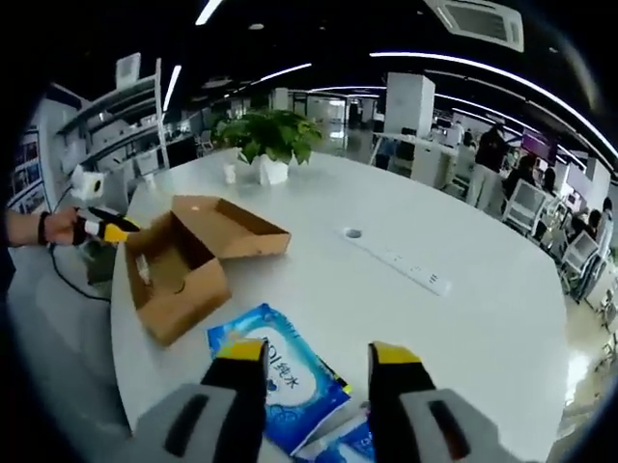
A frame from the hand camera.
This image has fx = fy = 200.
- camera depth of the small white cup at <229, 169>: 74.8 centimetres
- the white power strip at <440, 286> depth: 34.5 centimetres
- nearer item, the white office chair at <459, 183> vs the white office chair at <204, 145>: The white office chair at <459, 183>
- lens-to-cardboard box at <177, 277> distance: 35.2 centimetres
